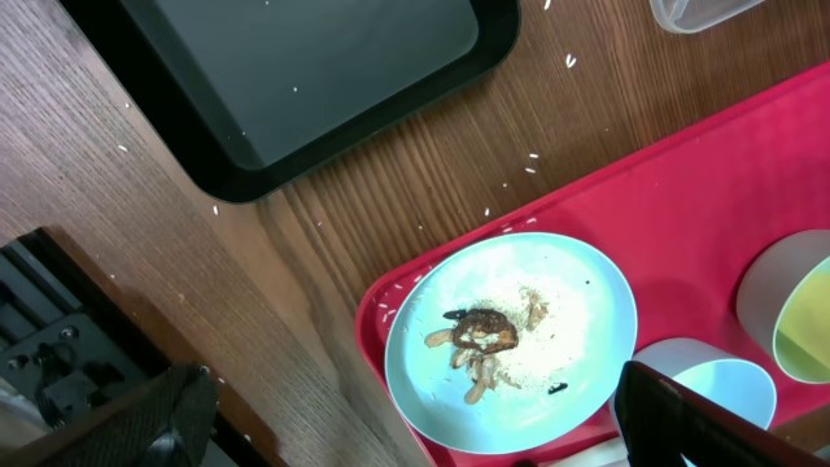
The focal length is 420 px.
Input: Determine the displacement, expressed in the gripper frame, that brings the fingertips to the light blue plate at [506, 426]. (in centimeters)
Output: right by 7.2, down by 21.3 and forward by 16.3
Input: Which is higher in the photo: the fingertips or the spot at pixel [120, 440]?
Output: the fingertips
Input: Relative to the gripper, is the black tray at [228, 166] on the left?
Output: yes
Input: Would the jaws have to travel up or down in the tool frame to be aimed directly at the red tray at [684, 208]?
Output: down
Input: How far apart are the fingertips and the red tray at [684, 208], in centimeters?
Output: 28.8
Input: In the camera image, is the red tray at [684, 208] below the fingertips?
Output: no
